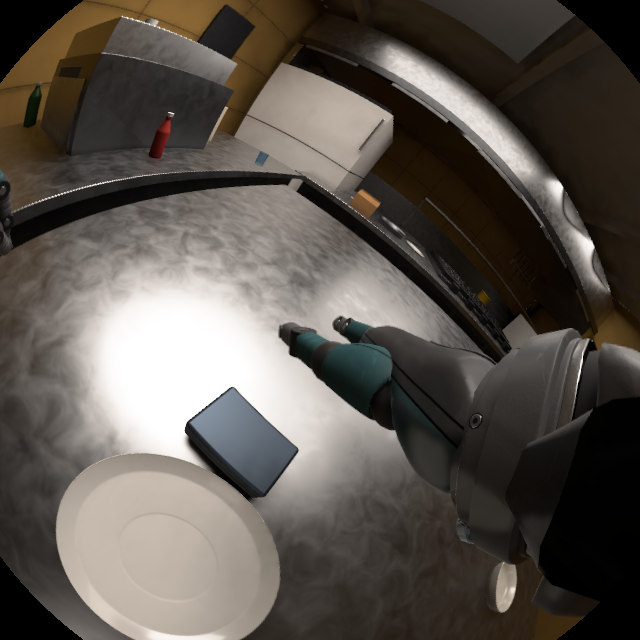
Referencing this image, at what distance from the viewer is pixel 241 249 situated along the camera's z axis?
59.3 centimetres

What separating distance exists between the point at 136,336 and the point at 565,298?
539.6cm

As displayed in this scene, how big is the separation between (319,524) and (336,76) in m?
4.496

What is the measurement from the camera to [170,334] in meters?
0.330

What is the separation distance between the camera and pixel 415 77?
4.744 feet

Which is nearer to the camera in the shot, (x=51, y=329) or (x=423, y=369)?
(x=423, y=369)

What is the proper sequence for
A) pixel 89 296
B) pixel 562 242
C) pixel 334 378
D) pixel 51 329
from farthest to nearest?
pixel 562 242, pixel 89 296, pixel 51 329, pixel 334 378

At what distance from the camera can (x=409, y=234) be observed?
3353 mm

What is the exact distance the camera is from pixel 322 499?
289mm

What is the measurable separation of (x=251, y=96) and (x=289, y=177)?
190.9cm

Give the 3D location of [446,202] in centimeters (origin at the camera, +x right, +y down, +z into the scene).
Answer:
(228.6, -212.4, 355.8)

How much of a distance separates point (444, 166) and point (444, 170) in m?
0.076

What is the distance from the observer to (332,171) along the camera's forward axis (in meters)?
2.043

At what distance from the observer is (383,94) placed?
213.0 centimetres

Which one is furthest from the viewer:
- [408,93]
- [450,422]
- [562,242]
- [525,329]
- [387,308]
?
[525,329]

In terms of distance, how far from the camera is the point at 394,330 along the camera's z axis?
0.119 meters

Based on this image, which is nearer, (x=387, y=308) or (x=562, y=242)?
(x=387, y=308)

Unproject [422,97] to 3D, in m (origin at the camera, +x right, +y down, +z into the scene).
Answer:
(1.044, -2.266, 1.527)

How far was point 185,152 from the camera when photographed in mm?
849

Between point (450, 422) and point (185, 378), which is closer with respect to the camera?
point (450, 422)

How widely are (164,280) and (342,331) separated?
380 millimetres

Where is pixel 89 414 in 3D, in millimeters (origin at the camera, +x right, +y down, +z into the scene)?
(-284, 116, 181)

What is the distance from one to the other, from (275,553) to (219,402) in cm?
20.8
